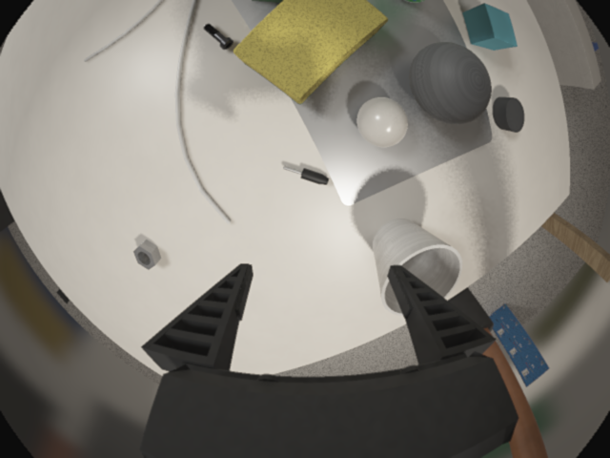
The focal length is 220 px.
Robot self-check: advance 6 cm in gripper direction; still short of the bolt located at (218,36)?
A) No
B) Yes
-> B) Yes
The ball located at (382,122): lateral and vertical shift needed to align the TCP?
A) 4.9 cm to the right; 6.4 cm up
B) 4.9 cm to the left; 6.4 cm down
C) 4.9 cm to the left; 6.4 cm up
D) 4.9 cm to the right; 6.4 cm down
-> A) 4.9 cm to the right; 6.4 cm up
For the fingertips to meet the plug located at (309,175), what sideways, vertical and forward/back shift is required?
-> 0.4 cm to the left; 1.3 cm up; 11.3 cm forward
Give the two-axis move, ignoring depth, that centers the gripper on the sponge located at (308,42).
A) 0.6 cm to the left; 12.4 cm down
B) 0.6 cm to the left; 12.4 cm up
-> B) 0.6 cm to the left; 12.4 cm up
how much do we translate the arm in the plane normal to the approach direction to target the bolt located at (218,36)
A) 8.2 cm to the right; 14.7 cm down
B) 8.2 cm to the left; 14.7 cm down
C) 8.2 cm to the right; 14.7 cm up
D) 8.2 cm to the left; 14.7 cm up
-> D) 8.2 cm to the left; 14.7 cm up
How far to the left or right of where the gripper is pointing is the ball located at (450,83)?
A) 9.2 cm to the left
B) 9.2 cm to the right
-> B) 9.2 cm to the right
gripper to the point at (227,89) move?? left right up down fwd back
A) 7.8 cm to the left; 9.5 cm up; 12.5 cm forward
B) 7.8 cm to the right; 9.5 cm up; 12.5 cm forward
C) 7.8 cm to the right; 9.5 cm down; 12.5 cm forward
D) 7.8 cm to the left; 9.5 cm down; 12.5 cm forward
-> A) 7.8 cm to the left; 9.5 cm up; 12.5 cm forward
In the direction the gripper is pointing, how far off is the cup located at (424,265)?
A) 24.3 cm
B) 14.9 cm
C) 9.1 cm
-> C) 9.1 cm
